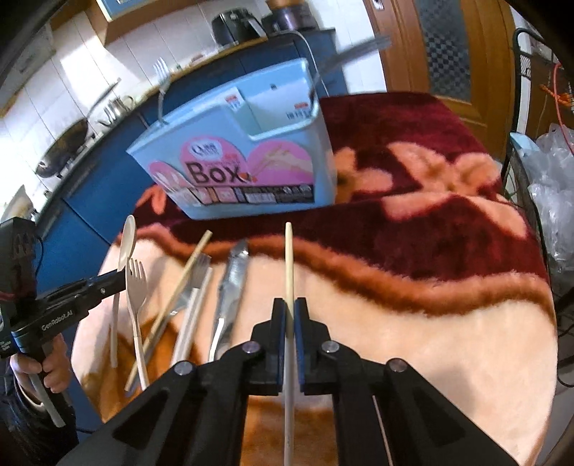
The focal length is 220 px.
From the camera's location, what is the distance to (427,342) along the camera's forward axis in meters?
0.099

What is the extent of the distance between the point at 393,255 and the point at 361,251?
2.4 centimetres

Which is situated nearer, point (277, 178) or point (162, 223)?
point (277, 178)

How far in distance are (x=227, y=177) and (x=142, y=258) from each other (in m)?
0.173

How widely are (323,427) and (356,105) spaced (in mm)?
411

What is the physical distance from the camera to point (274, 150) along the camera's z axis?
144 mm

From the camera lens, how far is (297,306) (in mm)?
110

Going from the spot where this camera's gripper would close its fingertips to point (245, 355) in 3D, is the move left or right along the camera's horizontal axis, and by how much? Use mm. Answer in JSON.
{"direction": "left", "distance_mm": 17}

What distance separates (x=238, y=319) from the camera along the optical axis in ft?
0.497

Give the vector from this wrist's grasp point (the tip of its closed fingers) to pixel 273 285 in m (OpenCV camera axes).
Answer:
(-0.011, -0.010, 0.029)

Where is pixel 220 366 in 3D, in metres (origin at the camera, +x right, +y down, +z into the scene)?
(-0.024, 0.042, 0.068)

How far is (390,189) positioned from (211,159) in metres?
0.163

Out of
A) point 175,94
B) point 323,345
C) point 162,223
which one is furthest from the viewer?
point 175,94

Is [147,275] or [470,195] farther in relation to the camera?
[147,275]

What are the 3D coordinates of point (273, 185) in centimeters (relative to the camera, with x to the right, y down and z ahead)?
(-1.2, -5.2, 17.6)

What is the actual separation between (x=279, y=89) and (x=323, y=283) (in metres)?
0.161

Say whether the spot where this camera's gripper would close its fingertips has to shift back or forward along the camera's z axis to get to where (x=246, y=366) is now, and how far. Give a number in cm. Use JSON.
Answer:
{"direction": "back", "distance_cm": 5.8}

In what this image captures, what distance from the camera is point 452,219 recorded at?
0.134 metres

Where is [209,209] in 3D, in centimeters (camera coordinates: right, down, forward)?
(-8.4, -4.2, 22.3)

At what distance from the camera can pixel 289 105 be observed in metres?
0.163

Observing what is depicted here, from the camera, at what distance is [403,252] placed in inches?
5.39

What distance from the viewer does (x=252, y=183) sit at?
0.176 meters

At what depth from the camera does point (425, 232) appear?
13.8 centimetres

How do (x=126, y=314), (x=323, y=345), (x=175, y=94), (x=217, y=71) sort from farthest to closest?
(x=217, y=71) → (x=175, y=94) → (x=126, y=314) → (x=323, y=345)

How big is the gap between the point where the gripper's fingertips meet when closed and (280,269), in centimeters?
4.1

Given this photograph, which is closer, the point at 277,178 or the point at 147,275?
the point at 277,178

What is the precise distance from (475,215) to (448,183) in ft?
0.178
